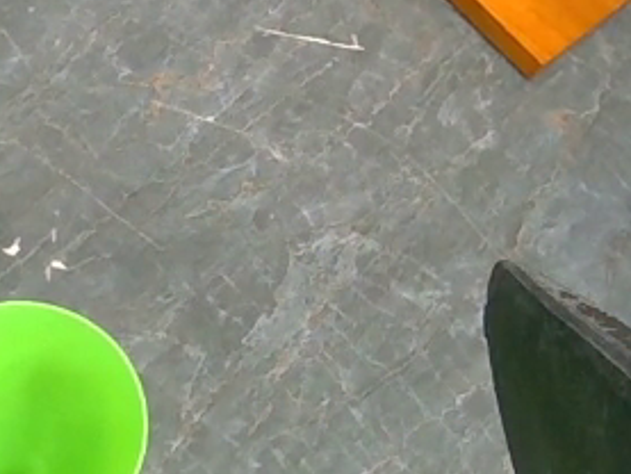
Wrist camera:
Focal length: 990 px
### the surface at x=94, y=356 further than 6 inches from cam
Yes.

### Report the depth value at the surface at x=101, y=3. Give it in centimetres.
Looks like 58.2 centimetres.

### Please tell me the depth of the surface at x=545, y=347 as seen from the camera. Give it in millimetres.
That's 128 millimetres.

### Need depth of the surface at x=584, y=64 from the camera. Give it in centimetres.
It's about 67.2 centimetres away.

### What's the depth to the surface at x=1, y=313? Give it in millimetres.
326 millimetres, roughly.

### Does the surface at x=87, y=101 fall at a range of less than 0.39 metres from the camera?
No.

